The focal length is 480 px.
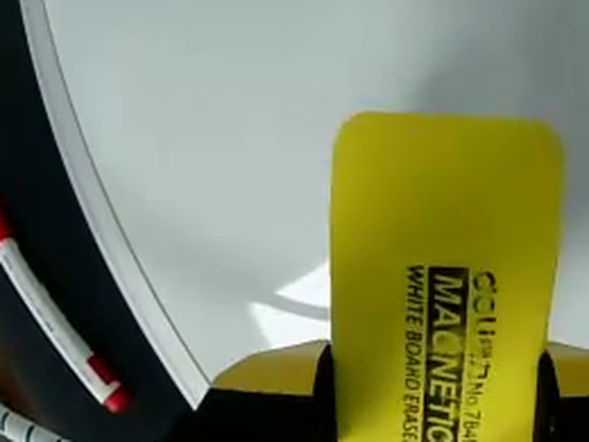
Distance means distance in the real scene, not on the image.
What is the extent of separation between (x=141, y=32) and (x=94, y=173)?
0.068 meters

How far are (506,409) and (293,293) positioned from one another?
10.8 centimetres

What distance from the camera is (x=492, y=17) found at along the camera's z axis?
6.25 inches

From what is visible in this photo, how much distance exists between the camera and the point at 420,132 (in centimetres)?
9.7

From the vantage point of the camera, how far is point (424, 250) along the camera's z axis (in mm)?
99

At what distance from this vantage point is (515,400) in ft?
0.319

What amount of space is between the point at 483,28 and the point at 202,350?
180 mm

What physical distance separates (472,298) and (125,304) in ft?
0.580

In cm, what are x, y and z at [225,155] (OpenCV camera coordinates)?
(-2.9, -2.6, 19.4)

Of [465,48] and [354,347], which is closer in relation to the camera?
[354,347]

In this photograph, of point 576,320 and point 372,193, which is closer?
point 372,193

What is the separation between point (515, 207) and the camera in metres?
0.093

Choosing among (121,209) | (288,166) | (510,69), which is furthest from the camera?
(121,209)

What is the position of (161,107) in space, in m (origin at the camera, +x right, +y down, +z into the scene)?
(-0.060, -0.046, 0.201)

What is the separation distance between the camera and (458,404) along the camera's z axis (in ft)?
0.330

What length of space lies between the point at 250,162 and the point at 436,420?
0.406 feet

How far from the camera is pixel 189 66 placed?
0.195 meters

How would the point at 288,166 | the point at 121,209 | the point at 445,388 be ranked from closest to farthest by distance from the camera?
1. the point at 445,388
2. the point at 288,166
3. the point at 121,209

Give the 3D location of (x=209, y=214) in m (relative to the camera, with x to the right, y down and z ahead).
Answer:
(-0.036, -0.002, 0.199)

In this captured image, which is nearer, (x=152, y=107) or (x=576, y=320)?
(x=576, y=320)

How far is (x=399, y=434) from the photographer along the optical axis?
0.345ft

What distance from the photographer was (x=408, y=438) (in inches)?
4.12

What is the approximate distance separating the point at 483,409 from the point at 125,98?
188 mm
